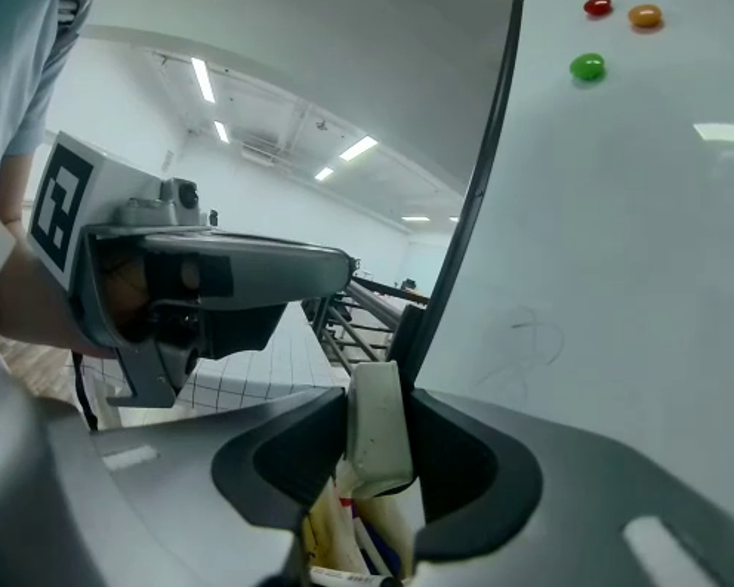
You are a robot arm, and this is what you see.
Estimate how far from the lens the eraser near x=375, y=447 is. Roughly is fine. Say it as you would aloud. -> Nine centimetres
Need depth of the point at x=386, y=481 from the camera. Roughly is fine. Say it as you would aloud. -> Eight centimetres
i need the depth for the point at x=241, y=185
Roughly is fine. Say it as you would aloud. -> Four hundred fifty-five centimetres
